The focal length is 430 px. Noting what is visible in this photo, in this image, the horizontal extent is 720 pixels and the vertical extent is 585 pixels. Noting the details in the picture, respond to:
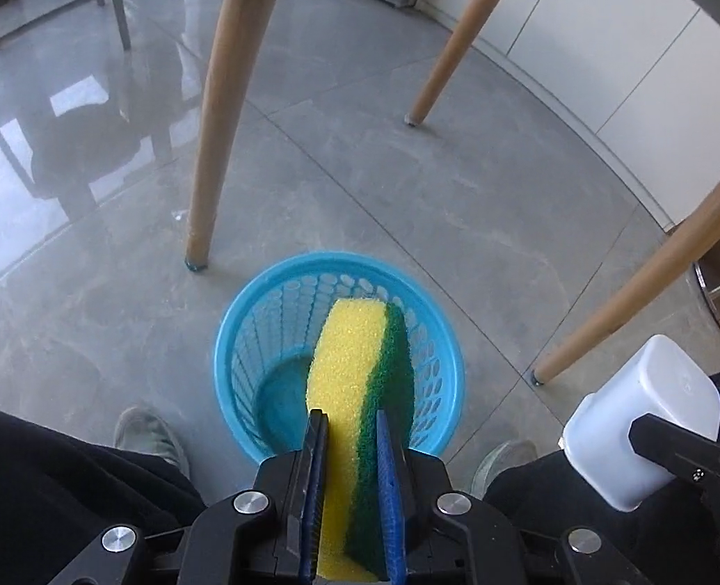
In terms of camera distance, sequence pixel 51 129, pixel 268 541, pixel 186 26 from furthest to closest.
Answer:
1. pixel 186 26
2. pixel 51 129
3. pixel 268 541

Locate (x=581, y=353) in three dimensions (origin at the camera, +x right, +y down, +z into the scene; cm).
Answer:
(36.1, 9.5, 62.5)

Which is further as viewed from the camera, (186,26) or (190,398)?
(186,26)

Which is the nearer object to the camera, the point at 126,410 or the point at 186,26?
the point at 126,410

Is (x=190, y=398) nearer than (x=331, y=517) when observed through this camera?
No

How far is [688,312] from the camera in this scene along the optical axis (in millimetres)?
998

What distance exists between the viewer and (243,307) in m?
0.43

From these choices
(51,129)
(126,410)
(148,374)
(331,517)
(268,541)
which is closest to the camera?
(268,541)

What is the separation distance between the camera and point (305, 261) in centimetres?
47.9

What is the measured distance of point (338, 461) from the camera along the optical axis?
105mm

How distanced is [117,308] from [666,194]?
1461 mm

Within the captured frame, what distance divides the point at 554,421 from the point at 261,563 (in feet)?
2.64

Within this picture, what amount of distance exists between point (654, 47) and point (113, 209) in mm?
1386

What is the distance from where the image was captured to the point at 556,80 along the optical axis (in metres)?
1.13

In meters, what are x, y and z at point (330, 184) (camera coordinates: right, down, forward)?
(-0.059, -0.220, 0.851)

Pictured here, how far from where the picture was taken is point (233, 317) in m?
0.42

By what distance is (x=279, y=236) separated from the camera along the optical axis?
2.524ft

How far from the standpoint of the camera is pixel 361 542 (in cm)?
10.0

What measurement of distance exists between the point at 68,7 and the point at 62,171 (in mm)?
929

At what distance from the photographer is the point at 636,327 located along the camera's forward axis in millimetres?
903

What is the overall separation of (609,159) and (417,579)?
1433 millimetres

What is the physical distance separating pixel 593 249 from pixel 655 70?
576 mm

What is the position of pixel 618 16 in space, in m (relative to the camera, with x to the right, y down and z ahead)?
(0.719, -0.784, 0.844)
